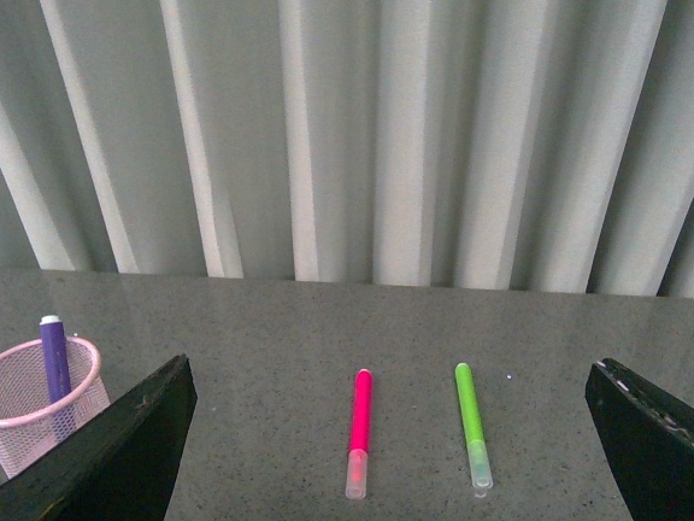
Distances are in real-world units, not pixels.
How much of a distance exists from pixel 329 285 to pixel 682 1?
1.608ft

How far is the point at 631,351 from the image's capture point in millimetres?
526

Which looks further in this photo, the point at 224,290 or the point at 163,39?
the point at 224,290

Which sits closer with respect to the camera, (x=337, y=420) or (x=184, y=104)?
(x=337, y=420)

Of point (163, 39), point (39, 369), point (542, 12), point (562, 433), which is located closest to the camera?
point (39, 369)

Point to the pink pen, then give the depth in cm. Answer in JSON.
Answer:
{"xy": [359, 428], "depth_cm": 41.2}

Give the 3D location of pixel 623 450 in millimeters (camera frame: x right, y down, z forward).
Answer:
(51, 35, 88)

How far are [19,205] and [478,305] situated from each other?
0.622m

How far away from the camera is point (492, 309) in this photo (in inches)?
23.59

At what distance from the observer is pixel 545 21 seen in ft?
1.550

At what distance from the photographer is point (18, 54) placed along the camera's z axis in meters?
0.562

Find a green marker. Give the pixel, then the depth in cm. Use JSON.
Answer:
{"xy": [471, 421], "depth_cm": 41.8}

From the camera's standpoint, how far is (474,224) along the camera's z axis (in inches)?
23.99

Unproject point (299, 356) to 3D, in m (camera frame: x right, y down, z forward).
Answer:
(-0.051, 0.103, 0.517)

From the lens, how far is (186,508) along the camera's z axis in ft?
1.185

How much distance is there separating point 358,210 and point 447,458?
1.112 ft

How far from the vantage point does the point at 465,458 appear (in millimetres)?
399

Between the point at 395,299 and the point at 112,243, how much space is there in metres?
0.396

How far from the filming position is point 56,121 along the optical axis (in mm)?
613
